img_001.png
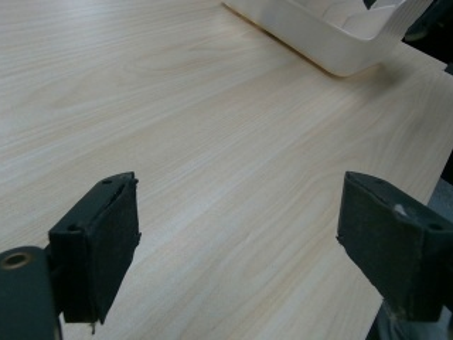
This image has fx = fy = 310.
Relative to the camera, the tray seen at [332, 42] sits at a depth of 13.2 inches.
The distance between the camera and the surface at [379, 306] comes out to 7.3 inches.
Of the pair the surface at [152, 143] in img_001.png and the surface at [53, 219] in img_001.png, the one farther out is the surface at [152, 143] in img_001.png.
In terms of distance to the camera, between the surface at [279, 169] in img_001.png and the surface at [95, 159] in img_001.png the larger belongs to the surface at [279, 169] in img_001.png.
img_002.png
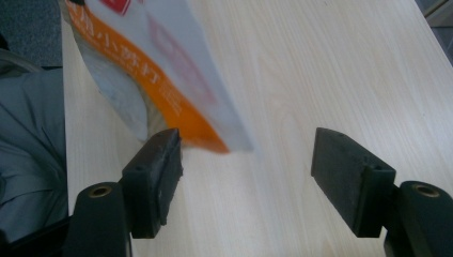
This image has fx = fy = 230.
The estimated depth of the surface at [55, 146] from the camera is 11.4 inches.
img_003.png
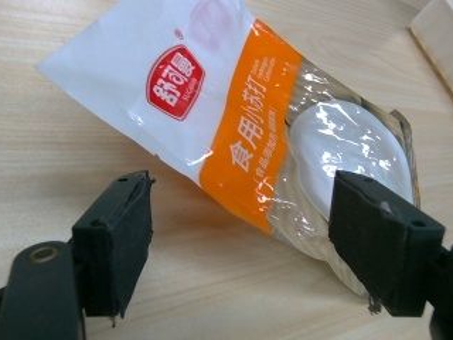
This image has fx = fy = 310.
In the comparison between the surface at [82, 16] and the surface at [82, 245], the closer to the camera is the surface at [82, 245].
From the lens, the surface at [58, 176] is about 5.0 inches away.
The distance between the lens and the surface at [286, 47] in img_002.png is 13.6 inches.
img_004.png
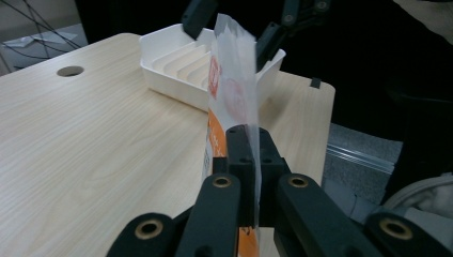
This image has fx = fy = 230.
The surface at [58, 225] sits 9.4 inches from the camera.
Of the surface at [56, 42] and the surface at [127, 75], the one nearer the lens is the surface at [127, 75].
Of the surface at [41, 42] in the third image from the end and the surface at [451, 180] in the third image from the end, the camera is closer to the surface at [451, 180] in the third image from the end.
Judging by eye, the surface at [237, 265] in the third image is 5.6 inches from the camera.
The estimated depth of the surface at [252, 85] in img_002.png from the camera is 12.2 inches.
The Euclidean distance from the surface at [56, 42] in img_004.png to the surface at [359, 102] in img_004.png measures 69.4 inches.
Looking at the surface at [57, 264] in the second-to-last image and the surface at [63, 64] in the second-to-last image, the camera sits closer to the surface at [57, 264] in the second-to-last image.
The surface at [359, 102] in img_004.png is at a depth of 40.8 inches.
